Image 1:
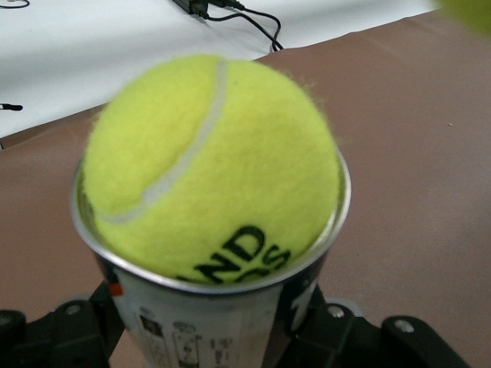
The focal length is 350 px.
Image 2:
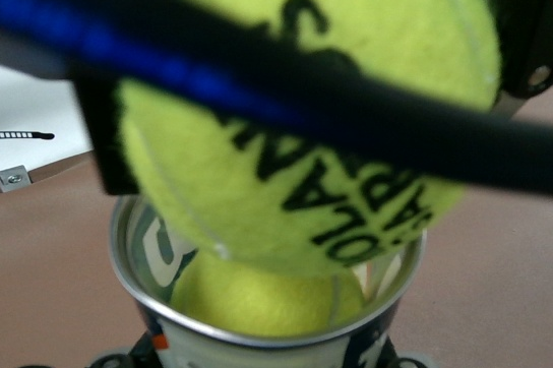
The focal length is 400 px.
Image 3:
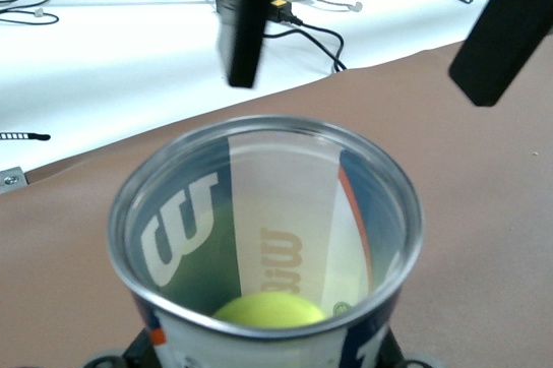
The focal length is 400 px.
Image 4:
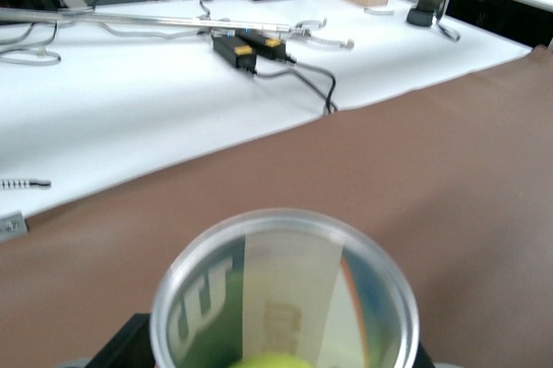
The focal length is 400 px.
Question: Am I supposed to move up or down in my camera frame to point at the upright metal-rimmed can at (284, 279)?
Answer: Up.

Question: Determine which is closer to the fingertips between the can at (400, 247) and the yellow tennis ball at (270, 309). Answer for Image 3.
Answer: The yellow tennis ball.

